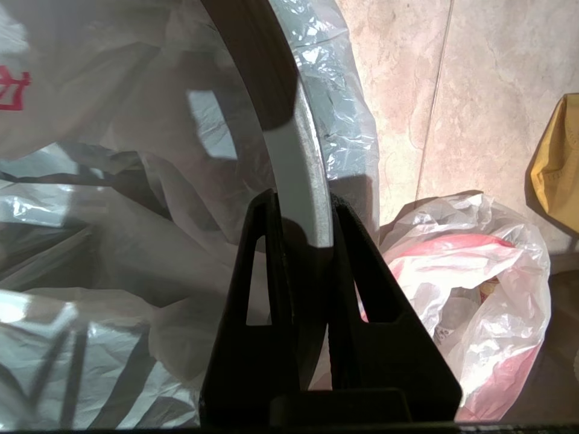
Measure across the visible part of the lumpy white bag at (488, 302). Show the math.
Real size ≈ 21.4 cm
Opposite edges: (439, 197), (525, 382)
Size in the image = √((525 − 439)² + (382 − 197)²) = 204 px
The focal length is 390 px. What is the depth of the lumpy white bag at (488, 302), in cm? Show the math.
Distance from the camera = focal length × real size ÷ size in the image = 390 × 21.4 ÷ 204 = 40.9 cm
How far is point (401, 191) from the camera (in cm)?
47.0
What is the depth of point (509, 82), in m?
0.451
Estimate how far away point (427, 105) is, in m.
0.437
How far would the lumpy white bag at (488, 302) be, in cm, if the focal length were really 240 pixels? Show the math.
Distance from the camera = focal length × real size ÷ size in the image = 240 × 21.4 ÷ 204 = 25.2 cm
